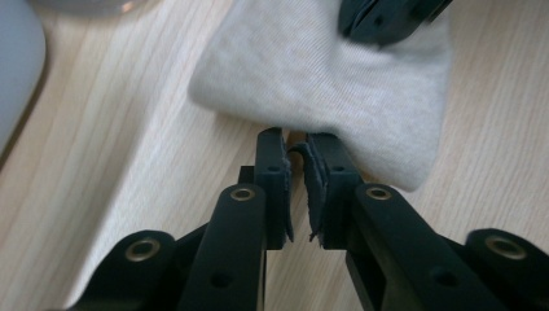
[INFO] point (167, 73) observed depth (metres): 0.117
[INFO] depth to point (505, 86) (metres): 0.120
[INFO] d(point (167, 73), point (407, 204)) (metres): 0.103
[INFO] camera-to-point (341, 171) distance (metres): 0.072
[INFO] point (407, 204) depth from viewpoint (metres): 0.066
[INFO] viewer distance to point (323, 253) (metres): 0.110
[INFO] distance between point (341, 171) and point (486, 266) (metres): 0.035
